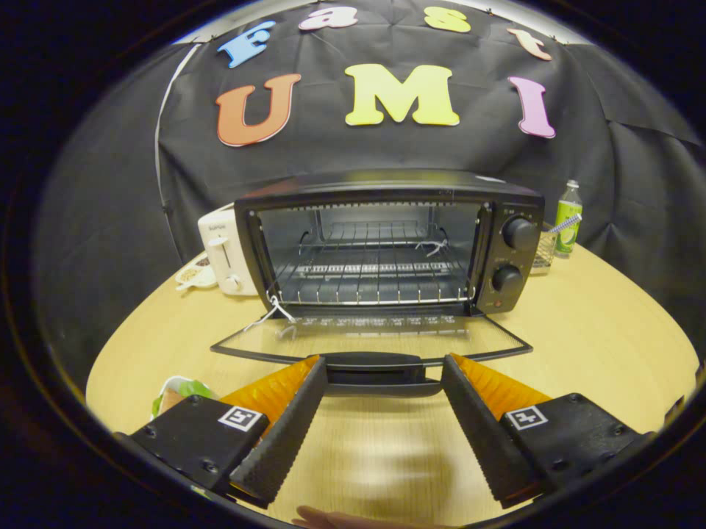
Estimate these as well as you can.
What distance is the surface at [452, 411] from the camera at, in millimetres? 165 mm
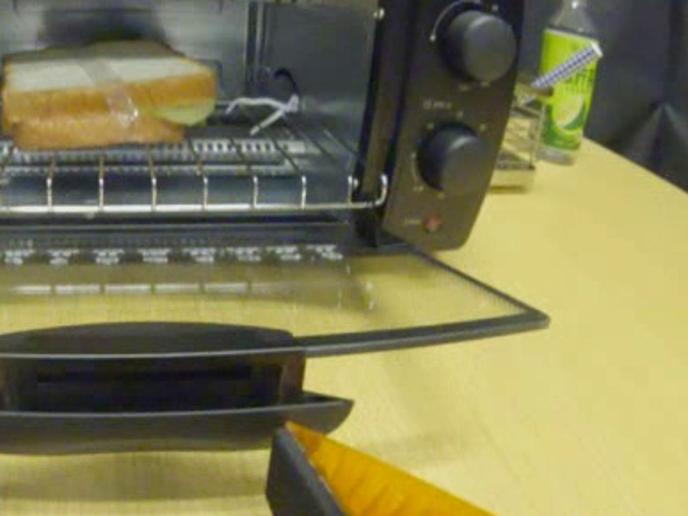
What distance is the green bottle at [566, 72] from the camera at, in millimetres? 436 mm
